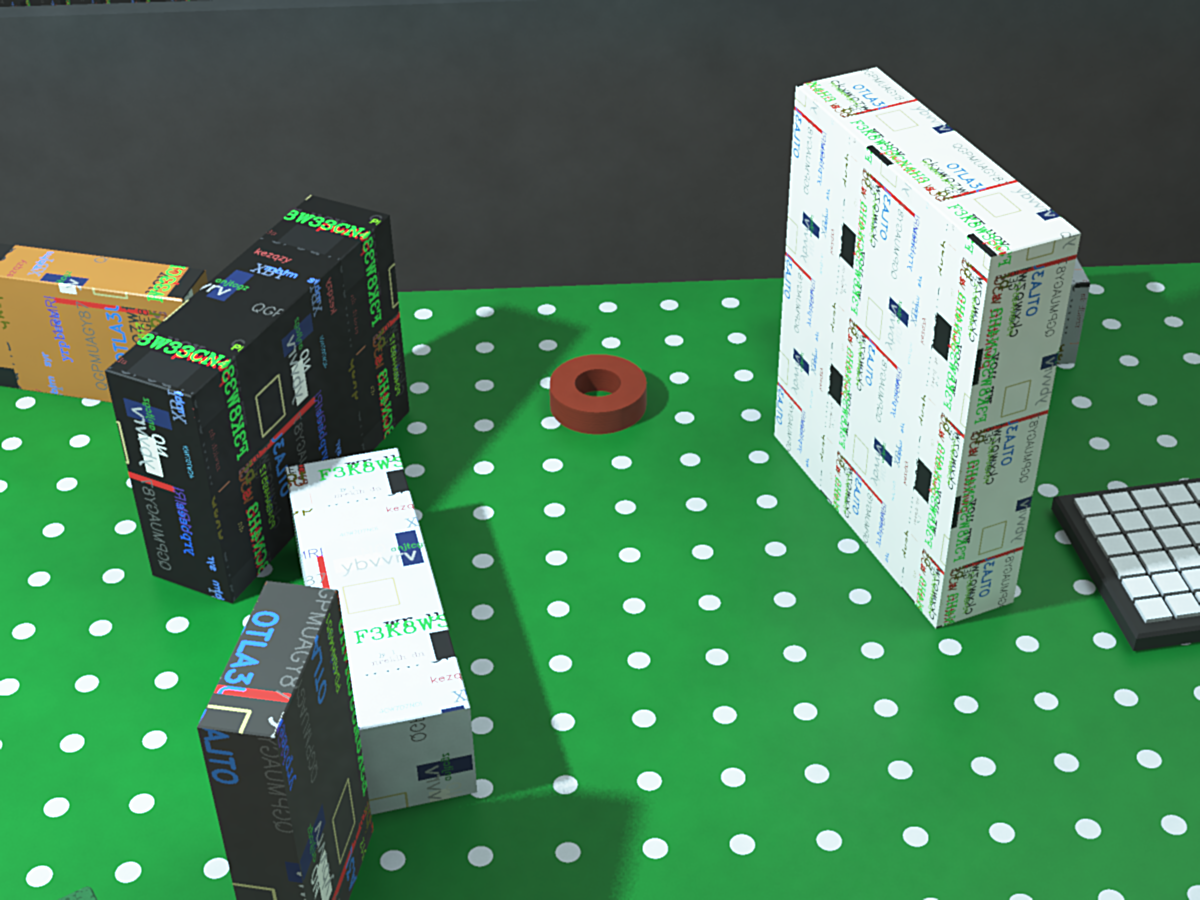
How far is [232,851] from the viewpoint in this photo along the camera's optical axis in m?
0.819

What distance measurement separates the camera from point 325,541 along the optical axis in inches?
40.27

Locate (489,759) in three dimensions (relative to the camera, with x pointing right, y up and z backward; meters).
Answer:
(-0.061, -0.171, -0.982)

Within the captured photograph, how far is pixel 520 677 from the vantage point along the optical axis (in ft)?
3.382

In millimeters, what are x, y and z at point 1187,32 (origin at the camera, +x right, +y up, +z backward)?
(495, 352, -1496)

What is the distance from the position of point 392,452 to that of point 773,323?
0.351 meters

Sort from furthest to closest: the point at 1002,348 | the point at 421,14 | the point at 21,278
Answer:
the point at 421,14
the point at 21,278
the point at 1002,348

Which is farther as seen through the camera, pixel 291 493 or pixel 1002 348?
pixel 291 493

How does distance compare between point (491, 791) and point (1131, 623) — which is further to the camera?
point (1131, 623)

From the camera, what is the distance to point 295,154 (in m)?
1.530

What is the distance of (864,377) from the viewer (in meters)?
1.056

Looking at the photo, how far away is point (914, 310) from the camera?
3.212 feet

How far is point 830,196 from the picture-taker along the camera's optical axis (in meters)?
1.035

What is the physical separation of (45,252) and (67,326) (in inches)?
2.16

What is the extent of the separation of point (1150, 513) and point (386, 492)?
0.475 m

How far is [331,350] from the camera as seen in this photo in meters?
1.109

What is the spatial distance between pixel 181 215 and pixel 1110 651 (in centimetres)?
90.8

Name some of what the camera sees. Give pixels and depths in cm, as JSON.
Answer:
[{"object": "box", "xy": [260, 392], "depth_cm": 104.6}]
